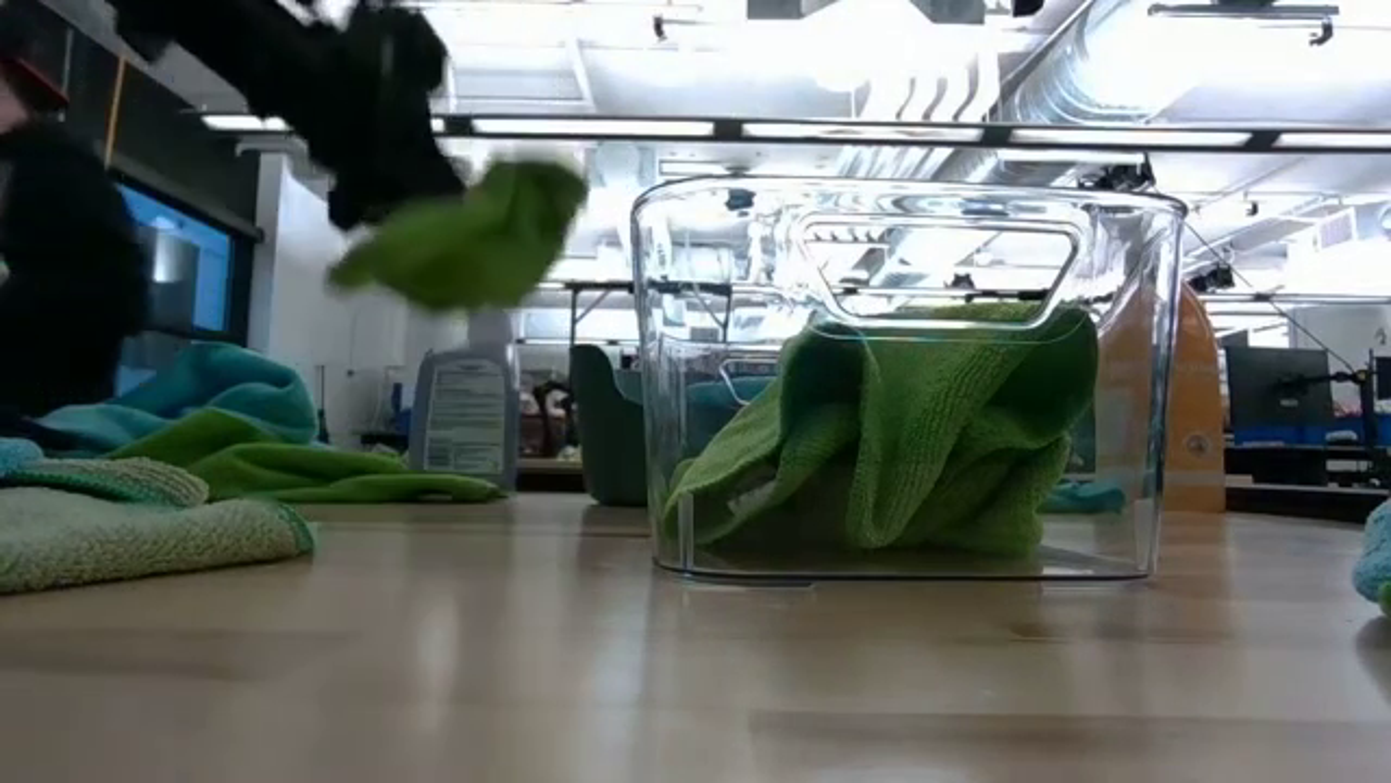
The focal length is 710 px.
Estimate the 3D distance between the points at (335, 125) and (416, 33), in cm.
8.7
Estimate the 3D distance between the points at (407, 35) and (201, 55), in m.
0.126
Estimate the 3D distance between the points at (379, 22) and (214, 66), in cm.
13.1
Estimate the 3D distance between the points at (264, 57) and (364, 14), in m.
0.087
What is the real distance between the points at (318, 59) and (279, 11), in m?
0.090
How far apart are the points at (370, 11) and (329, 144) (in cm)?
10.5
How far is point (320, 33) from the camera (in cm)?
34.5
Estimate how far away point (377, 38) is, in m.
0.354
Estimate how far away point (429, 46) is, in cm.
45.0
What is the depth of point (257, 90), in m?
0.409
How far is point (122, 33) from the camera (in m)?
0.391
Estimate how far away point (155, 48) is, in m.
0.417
